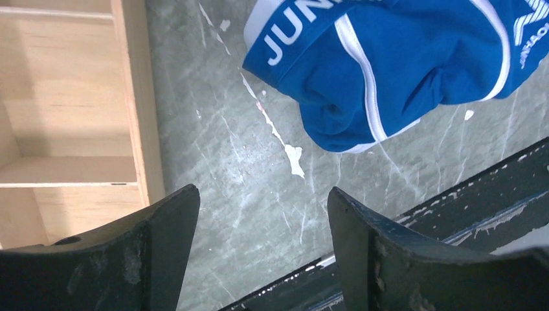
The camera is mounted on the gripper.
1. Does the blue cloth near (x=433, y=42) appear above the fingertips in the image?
yes
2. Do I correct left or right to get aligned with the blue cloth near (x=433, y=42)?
right
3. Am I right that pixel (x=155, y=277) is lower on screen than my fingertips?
yes
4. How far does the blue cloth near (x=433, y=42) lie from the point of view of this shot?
18.4 centimeters
